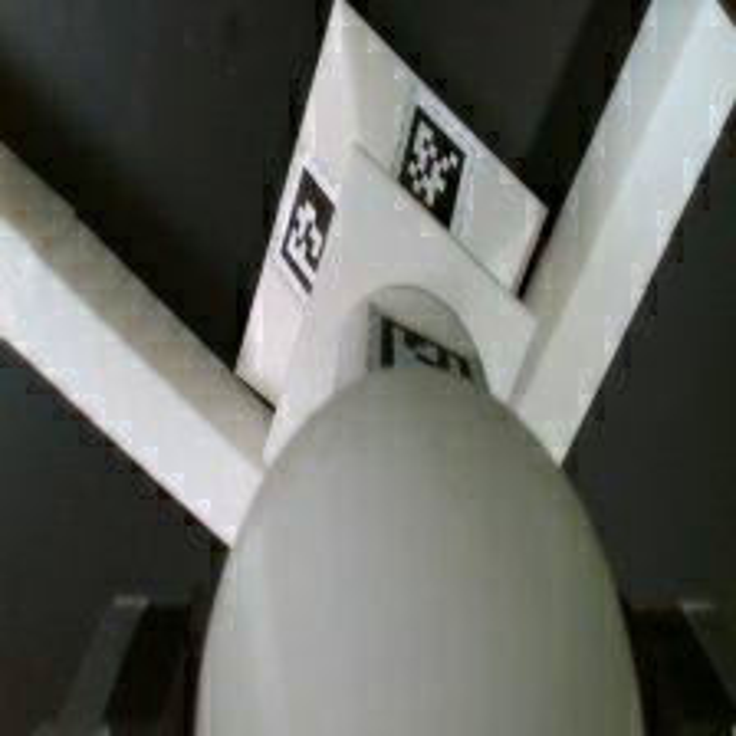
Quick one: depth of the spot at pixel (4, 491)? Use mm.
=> 209 millimetres
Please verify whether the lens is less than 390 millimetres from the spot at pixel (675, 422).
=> yep
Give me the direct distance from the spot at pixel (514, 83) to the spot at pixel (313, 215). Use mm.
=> 76 millimetres
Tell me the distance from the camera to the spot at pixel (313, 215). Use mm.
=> 177 millimetres
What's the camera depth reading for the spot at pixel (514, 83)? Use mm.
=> 185 millimetres
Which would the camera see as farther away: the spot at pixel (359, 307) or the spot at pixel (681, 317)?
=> the spot at pixel (681, 317)
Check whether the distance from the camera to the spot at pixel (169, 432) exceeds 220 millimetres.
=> nope
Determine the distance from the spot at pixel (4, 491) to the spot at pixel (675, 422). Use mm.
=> 273 millimetres
